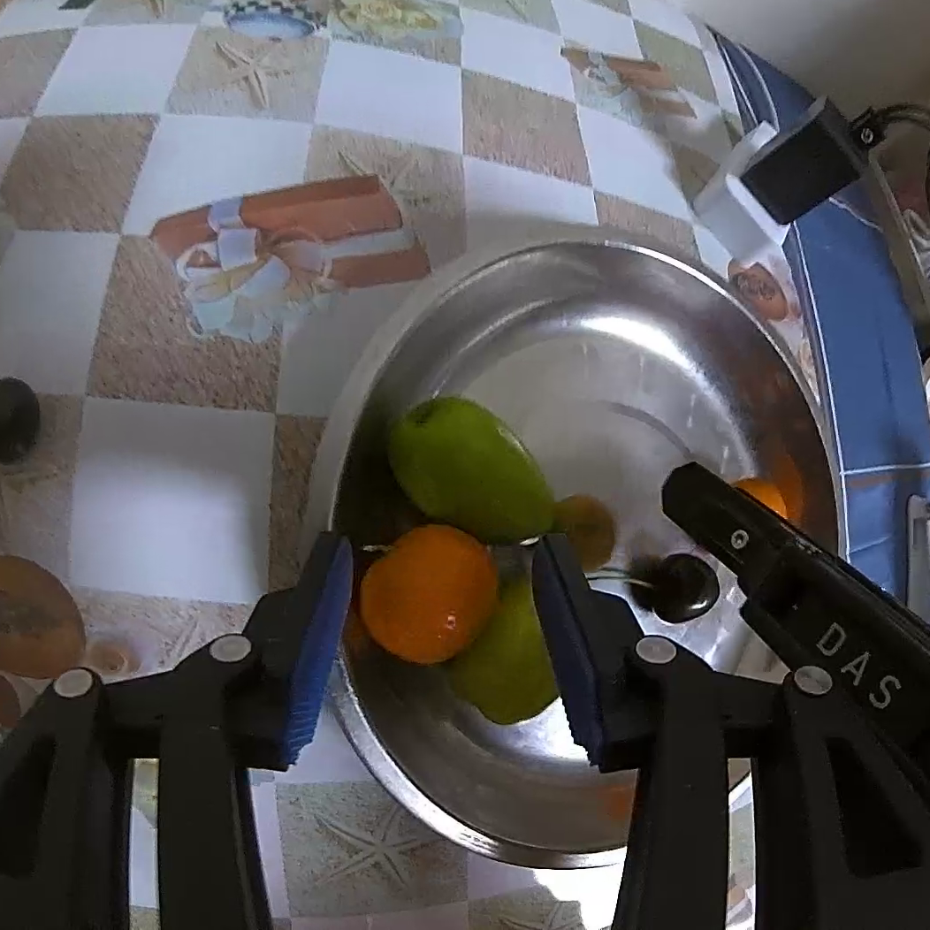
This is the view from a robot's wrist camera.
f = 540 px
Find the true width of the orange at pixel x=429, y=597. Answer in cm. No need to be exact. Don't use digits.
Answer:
Four centimetres.
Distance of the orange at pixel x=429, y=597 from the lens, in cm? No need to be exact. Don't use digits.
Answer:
Fourteen centimetres.
